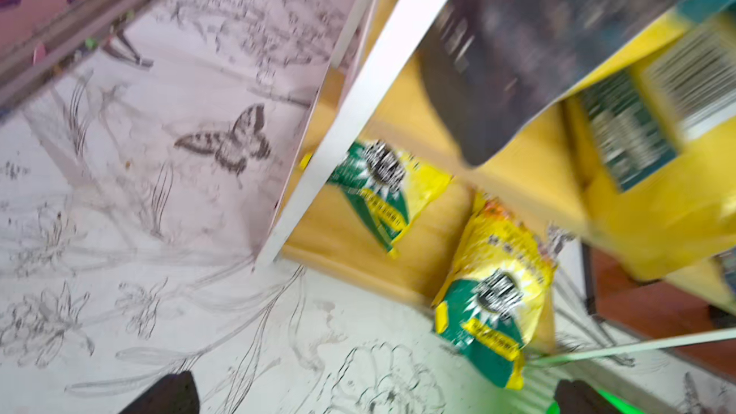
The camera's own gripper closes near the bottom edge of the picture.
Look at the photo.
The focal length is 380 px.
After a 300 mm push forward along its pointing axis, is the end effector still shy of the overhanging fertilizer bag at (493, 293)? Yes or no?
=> No.
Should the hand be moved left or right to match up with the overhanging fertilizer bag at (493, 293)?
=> Right.
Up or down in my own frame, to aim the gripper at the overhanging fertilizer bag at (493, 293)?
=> Down.
